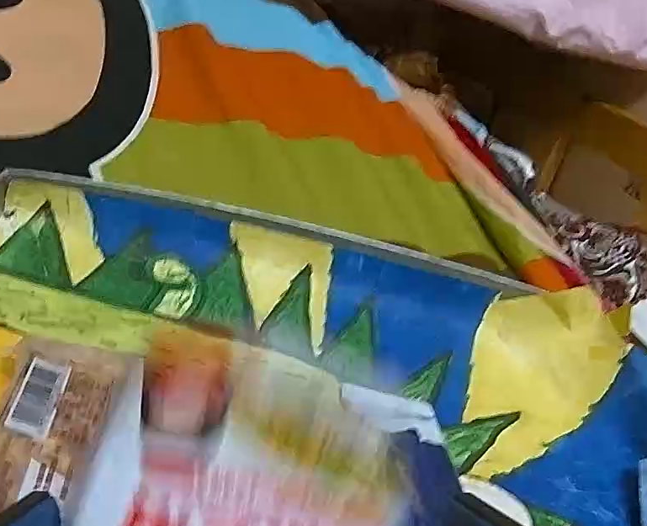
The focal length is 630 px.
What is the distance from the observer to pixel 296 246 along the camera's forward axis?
326mm

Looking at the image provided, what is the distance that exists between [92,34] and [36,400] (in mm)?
296

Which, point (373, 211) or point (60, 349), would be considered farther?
point (373, 211)

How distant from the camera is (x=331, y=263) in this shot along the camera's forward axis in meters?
0.33

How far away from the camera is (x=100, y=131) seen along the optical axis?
350 mm

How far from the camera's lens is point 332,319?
0.32 metres

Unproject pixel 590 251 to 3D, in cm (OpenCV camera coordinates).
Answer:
(22.4, -1.5, 49.2)

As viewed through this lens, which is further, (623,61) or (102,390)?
(623,61)

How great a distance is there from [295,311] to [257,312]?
20 millimetres

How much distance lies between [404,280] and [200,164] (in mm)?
134

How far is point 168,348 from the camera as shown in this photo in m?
0.26

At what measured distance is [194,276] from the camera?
303mm

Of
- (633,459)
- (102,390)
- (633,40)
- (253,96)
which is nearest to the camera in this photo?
(102,390)

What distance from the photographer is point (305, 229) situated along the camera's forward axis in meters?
0.32

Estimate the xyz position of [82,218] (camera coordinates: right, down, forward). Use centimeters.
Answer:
(-11.9, -2.4, 29.6)

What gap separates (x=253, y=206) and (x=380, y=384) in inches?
4.98

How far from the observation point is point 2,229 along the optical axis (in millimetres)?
279

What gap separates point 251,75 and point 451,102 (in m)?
0.27

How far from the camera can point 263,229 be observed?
32.3 centimetres

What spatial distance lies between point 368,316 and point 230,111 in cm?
16.2

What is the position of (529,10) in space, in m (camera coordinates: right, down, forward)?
(0.209, -0.255, 0.567)

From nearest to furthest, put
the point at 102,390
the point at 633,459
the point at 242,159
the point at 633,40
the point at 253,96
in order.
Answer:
the point at 102,390 < the point at 633,459 < the point at 242,159 < the point at 253,96 < the point at 633,40

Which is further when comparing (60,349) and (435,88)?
(435,88)
